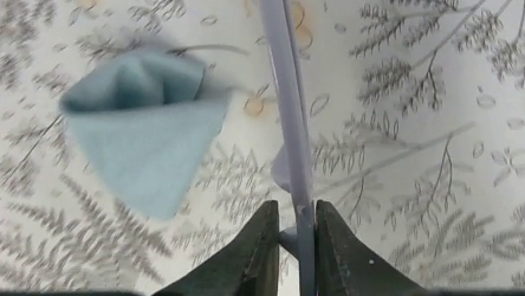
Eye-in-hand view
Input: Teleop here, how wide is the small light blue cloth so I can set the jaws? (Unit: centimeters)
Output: 5.8
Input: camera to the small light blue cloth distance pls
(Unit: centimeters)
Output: 19.6
